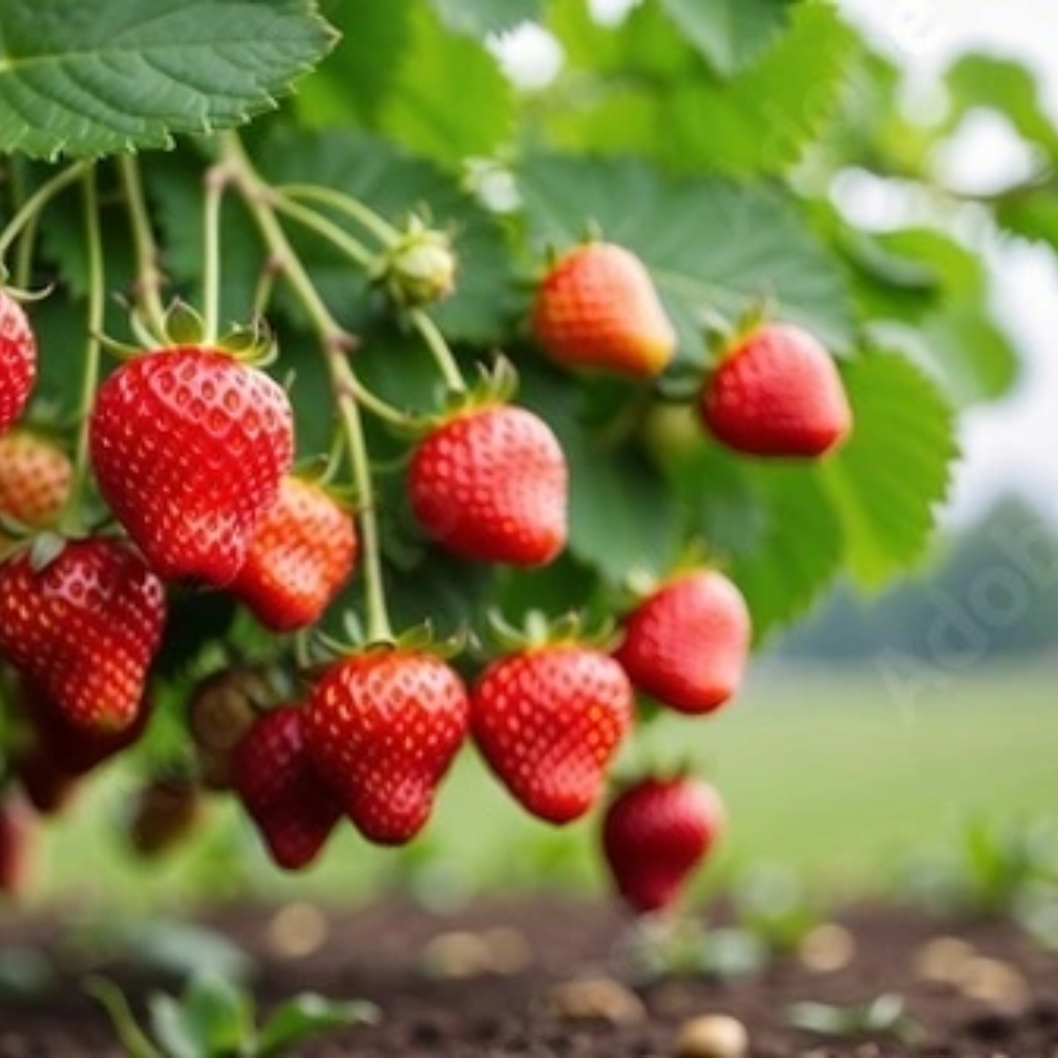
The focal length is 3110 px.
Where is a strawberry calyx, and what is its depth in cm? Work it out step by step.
Location: (549, 631)
Endpoints: (492, 631), (615, 634)
Apparent span = √((615 − 492)² + (634 − 631)²) = 123 px
Physical span ≈ 2.1 cm
Distance from the camera = focal length × physical span ÷ apparent span = 3110 × 2.1 ÷ 123 = 53.1 cm
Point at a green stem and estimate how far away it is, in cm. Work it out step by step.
Location: (335, 366)
Endpoints: (228, 133), (392, 637)
Apparent span = √((392 − 228)² + (637 − 133)²) = 530 px
Physical span ≈ 8.9 cm
Distance from the camera = focal length × physical span ÷ apparent span = 3110 × 8.9 ÷ 530 = 52.2 cm
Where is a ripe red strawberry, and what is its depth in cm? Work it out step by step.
Location: (190, 458)
Endpoints: (184, 347), (199, 580)
Apparent span = √((199 − 184)² + (580 − 347)²) = 233 px
Physical span ≈ 3.6 cm
Distance from the camera = focal length × physical span ÷ apparent span = 3110 × 3.6 ÷ 233 = 48.1 cm
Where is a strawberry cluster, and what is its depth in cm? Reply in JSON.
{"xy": [269, 562], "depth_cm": 49.6}
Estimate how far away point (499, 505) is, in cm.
50.9
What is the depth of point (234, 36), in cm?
48.6
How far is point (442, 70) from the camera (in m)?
0.61
